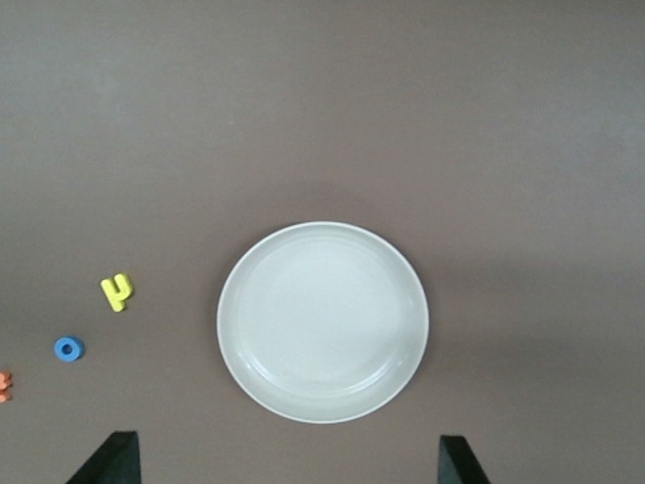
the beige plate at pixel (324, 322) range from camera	49.7 cm
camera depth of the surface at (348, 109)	47.1 cm
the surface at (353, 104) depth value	47.0 cm
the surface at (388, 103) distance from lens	47.0 cm
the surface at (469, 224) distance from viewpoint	48.6 cm
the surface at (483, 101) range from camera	46.9 cm
